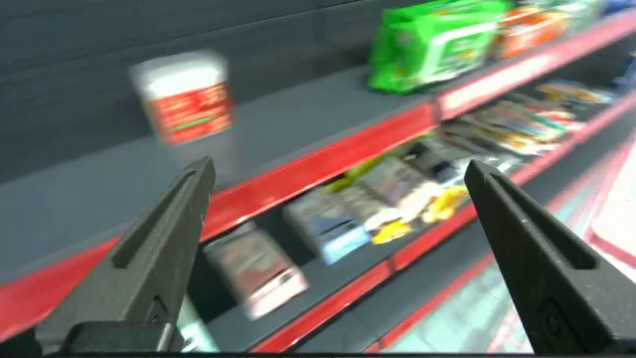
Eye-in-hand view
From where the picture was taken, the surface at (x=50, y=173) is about 38.8 cm away.
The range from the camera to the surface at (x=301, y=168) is 39.0 cm.
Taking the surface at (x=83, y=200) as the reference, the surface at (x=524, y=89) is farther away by 93.1 cm.
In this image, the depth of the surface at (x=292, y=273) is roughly 68.8 cm.
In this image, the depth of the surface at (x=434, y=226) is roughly 82.8 cm.
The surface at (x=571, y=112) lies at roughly 117.1 cm from the camera.
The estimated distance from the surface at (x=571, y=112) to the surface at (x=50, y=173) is 149.2 cm.
